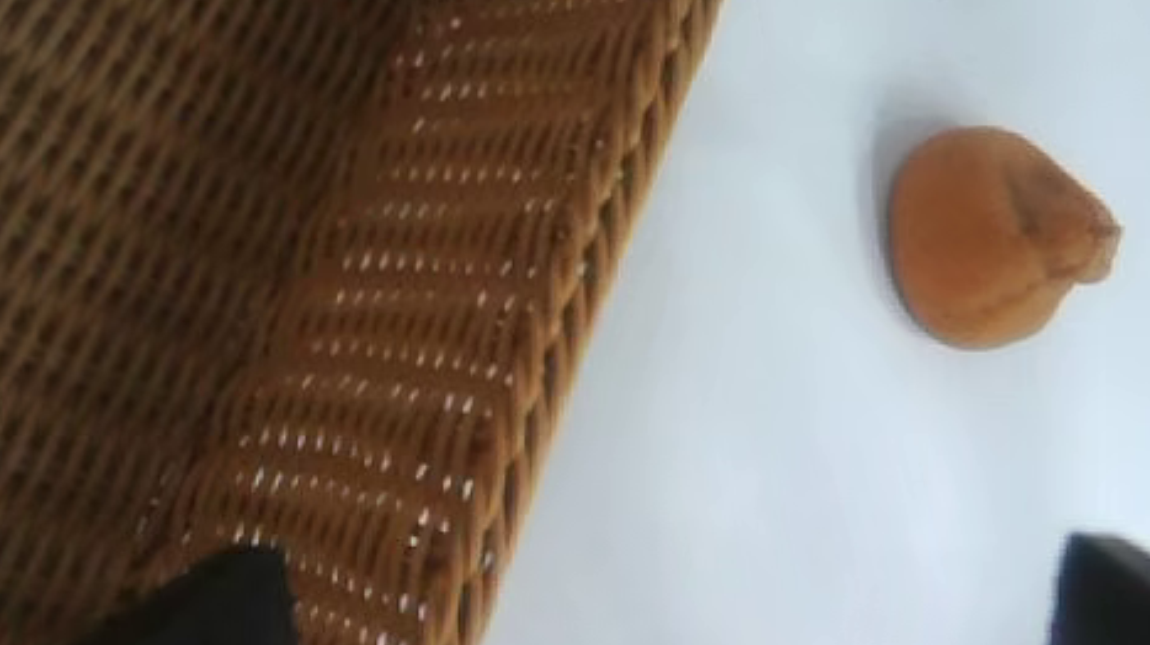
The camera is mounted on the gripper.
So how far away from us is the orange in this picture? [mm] around 447mm
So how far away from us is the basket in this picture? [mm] around 244mm
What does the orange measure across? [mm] around 73mm
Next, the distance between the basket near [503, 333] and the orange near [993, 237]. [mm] around 251mm
